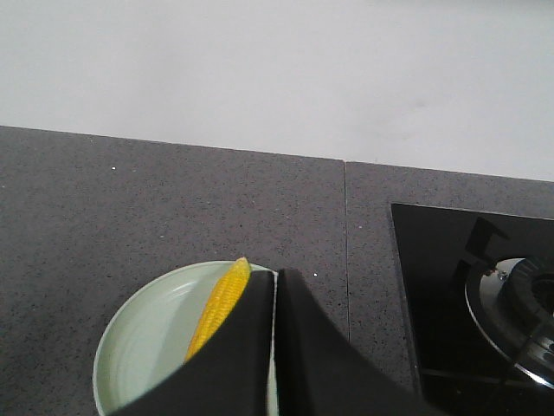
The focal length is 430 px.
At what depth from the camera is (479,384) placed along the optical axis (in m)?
0.367

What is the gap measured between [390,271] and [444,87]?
26.6 cm

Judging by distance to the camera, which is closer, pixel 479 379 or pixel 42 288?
pixel 479 379

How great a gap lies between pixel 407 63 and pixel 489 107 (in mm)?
130

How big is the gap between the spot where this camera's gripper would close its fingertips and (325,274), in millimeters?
358

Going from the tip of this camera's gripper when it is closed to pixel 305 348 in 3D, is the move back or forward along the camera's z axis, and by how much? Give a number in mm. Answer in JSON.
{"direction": "back", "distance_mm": 43}

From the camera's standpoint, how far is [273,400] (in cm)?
34.1

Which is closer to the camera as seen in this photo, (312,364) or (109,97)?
(312,364)

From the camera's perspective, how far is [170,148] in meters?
0.665

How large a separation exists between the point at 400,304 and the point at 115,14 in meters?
0.504

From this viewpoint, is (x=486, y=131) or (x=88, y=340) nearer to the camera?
(x=88, y=340)

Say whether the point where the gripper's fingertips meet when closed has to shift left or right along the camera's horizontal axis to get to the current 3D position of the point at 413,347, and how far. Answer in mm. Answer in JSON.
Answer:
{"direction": "right", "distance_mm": 125}

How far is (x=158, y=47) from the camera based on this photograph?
0.588 m

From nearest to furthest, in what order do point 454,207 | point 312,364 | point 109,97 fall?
point 312,364
point 454,207
point 109,97

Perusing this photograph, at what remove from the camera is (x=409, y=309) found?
0.431m

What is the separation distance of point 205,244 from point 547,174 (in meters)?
0.510

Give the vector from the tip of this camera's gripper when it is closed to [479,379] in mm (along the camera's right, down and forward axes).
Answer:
(174, 129, 251)

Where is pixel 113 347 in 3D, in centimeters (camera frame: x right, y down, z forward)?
(-13.7, 13.0, 36.3)

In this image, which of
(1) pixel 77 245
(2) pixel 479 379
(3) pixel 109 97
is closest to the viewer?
(2) pixel 479 379

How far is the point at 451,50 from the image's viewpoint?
1.788 feet

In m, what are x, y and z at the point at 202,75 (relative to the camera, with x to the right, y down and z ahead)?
(-0.104, -0.167, 0.605)

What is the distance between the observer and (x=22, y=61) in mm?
626

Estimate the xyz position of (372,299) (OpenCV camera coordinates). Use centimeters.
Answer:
(9.9, 10.9, 44.3)

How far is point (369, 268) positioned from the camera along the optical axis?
0.480 metres

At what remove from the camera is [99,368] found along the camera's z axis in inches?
13.44

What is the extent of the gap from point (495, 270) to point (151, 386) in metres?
0.368

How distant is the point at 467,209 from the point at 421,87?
17.4 cm
